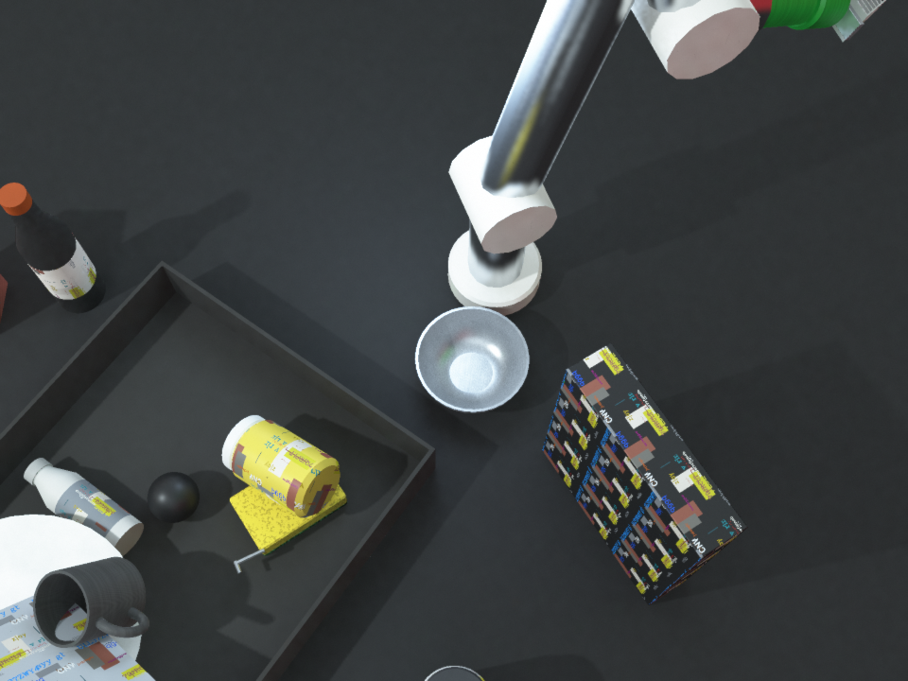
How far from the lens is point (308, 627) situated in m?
1.111

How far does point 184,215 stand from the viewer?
1.354 m

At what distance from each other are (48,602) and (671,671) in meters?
0.655

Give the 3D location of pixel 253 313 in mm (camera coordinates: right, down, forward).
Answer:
(-248, -33, 1300)

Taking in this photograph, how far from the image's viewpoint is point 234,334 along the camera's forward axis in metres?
1.285

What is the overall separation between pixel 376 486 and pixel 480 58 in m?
0.626

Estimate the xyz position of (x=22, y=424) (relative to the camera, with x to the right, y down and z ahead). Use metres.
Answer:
(-0.484, 0.094, 1.174)

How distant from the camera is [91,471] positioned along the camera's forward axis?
3.985 ft

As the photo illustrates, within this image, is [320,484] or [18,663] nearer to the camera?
[18,663]

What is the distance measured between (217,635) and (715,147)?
881 mm

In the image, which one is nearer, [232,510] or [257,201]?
[232,510]

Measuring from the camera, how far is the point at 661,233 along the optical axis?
4.435ft

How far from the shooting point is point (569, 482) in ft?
3.929

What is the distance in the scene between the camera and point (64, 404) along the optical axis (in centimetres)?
122.9

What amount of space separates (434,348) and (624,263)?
0.896 ft

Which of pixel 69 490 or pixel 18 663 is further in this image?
pixel 69 490

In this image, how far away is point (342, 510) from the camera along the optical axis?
120.0 cm
